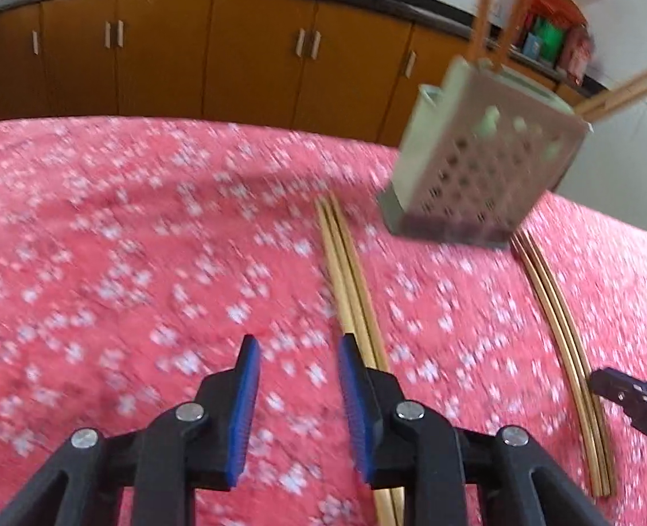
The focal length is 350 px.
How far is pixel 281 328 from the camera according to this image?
0.618 feet

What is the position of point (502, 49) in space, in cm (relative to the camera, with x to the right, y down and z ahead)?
(10.6, -12.2, 15.8)

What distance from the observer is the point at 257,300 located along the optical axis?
0.20 metres

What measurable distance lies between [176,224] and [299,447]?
6.30 inches

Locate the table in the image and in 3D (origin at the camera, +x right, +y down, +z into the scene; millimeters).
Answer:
(43,258), at (-176, -2, 172)

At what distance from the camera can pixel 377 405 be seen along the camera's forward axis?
83mm

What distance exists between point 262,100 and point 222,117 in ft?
0.59

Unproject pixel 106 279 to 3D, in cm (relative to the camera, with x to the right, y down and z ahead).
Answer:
(-12.6, 1.0, 17.8)

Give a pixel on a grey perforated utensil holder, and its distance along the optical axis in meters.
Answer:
(480, 162), 0.224 meters

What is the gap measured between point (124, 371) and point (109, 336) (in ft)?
0.07

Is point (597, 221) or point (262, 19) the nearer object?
point (597, 221)

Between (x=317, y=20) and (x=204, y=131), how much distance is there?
1.07 metres

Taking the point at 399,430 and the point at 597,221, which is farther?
the point at 597,221

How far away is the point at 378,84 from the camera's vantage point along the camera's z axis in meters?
1.27

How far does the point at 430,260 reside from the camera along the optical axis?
26.0cm

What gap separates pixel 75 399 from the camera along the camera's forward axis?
0.417ft

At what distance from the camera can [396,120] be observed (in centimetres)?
140.2

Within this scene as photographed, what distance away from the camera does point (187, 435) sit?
6.7 cm

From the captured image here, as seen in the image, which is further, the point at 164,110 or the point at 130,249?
the point at 164,110
